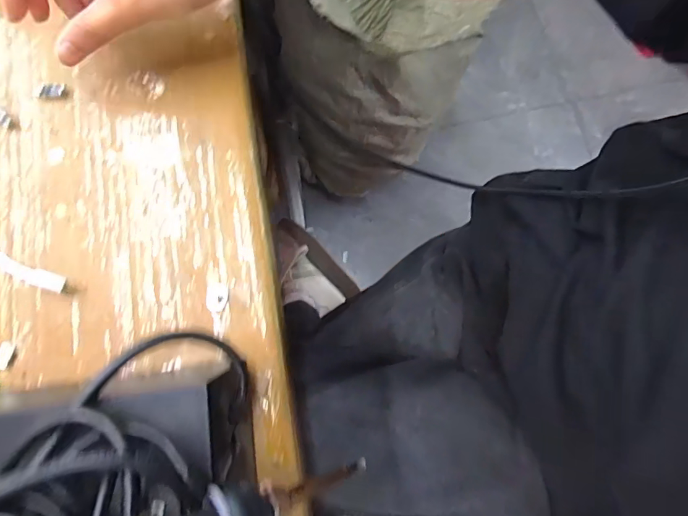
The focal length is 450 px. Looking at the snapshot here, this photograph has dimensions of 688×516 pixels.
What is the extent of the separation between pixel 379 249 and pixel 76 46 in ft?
2.83

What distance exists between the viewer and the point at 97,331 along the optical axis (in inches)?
9.41

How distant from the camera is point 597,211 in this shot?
1.208 feet

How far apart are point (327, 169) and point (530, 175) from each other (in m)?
0.59

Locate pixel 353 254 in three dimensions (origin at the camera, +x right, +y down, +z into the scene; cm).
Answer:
(2.3, -0.9, 104.9)

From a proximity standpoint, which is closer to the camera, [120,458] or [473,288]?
[120,458]

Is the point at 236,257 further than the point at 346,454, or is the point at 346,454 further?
the point at 346,454

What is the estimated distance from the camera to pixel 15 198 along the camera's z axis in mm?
261

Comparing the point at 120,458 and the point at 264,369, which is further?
the point at 264,369

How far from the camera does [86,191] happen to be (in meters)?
0.26

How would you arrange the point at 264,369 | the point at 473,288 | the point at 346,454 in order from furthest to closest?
the point at 473,288, the point at 346,454, the point at 264,369

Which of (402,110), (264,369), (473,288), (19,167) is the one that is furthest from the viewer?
(402,110)

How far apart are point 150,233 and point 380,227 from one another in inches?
33.91

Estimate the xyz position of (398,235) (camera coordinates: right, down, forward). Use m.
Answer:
(0.132, -0.056, 1.087)

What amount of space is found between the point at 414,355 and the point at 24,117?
1.168ft

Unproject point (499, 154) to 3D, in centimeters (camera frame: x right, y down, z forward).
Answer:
(38.7, -25.9, 111.9)

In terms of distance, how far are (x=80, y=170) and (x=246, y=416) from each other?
0.18 metres

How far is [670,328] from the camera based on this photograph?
29.9cm

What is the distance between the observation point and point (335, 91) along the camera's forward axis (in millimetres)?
759

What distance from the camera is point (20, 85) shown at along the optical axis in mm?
277

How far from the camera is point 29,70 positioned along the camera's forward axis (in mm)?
279

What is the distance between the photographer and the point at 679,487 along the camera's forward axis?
0.819 feet

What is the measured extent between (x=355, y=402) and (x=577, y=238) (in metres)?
0.23
